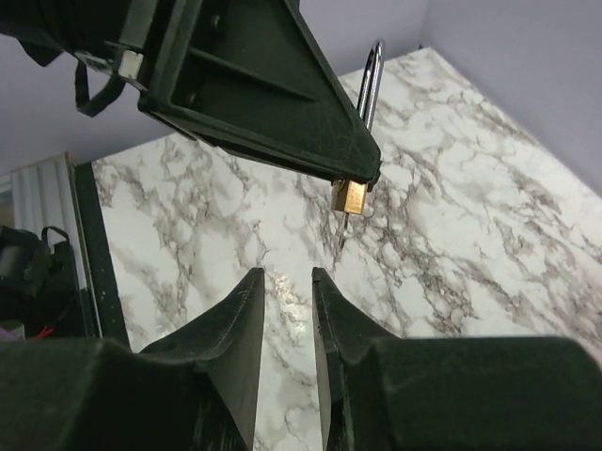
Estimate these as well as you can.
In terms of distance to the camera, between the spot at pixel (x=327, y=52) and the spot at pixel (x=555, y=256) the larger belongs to the spot at pixel (x=327, y=52).
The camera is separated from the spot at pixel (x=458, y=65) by 73.3 cm.
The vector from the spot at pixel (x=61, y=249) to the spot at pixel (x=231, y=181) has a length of 27.3 cm.
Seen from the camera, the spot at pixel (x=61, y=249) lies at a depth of 54.5 cm.
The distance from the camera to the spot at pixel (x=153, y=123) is 67.7 cm.
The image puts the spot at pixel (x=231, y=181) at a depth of 60.5 cm.
